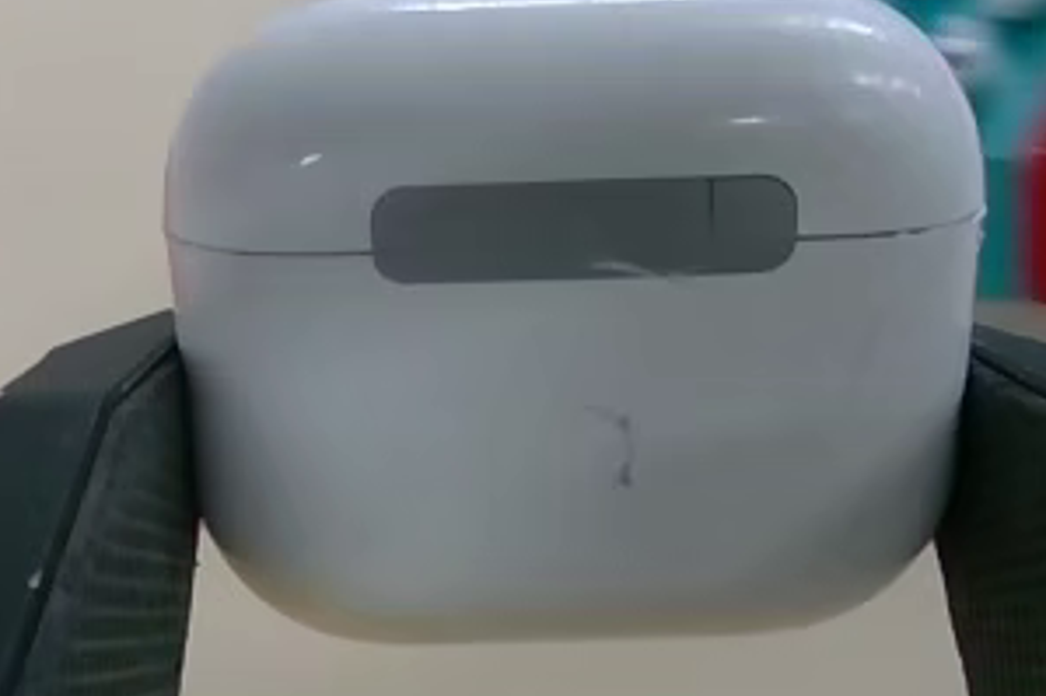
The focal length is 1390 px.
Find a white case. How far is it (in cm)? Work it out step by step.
Pixel: (523, 386)
Opposite edges: (179, 323), (969, 295)
Span in pixels = sqrt((969 - 179)^2 + (323 - 295)^2) = 790 px
Real span: about 5.0 cm
Distance from the camera = focal length * real span / span in pixels = 1390 * 5.0 / 790 = 8.8 cm
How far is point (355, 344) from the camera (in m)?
0.088
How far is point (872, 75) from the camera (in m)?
0.082
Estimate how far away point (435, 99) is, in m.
0.085
